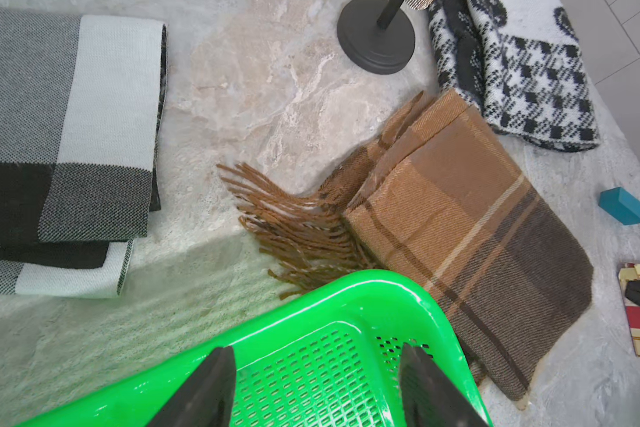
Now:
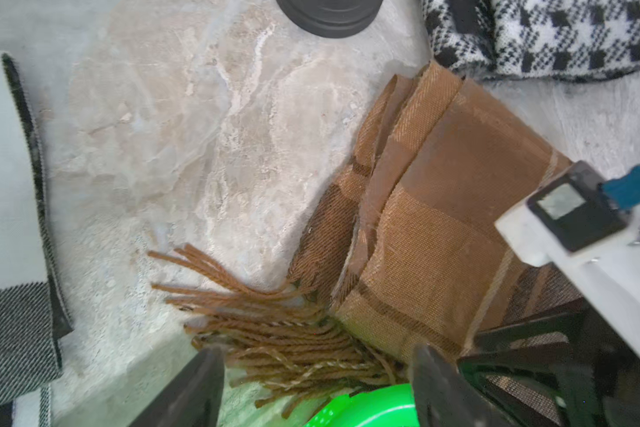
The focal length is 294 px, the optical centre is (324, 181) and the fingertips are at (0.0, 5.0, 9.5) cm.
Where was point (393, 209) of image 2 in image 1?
[400, 171]
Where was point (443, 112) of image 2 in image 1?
[450, 122]
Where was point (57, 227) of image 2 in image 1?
[163, 141]
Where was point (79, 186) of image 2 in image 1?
[183, 119]
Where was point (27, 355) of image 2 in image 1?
[133, 212]
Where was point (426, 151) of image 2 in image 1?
[432, 144]
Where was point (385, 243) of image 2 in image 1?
[390, 187]
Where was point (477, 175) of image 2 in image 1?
[463, 170]
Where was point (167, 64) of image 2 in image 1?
[258, 59]
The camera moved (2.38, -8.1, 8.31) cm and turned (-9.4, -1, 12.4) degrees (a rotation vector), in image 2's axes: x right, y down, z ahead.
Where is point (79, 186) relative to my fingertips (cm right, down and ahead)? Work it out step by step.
In image 1: (183, 119)
Lens distortion: small
With the camera's turn undone = (183, 119) rotated by (9.4, 1, -12.4) degrees = (168, 101)
Disparity in x = 168 − 79 = 89 px
Pixels from centre = 168 − 324 = -156 px
Depth = (focal length × move right − pixels from centre × move ahead) / disparity = (294 × 2.38 − (-156) × 8.31) / 89 = (699.72 − (-1296.36)) / 89 = 1996.08 / 89 = 22.4 cm
Right of the camera = (x − centre x) × depth / focal length = (79 − 324) × 22.4 / 294 = -18.7 cm
Down from the camera = (y − centre y) × depth / focal length = (186 − 181) × 22.4 / 294 = 0.4 cm
From the fingertips = (right, down, depth) − fingertips = (-18.7, 0.4, 22.4) − (0.0, 5.0, 9.5) = (-18.7, -4.6, 12.9) cm
Is that point where the fingertips would close? no
